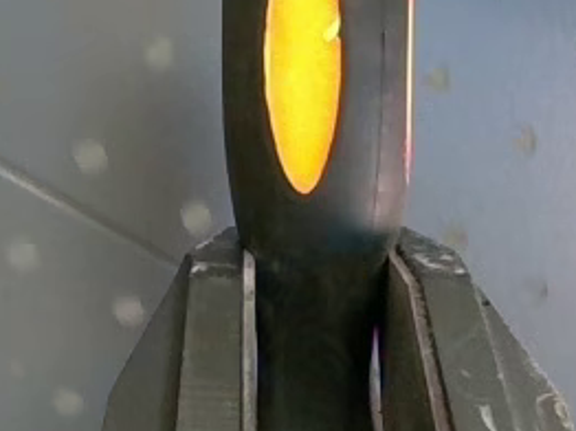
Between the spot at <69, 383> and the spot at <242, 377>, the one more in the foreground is the spot at <242, 377>.
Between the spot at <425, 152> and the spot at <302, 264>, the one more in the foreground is the spot at <302, 264>.
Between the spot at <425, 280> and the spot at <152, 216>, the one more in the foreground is the spot at <425, 280>.
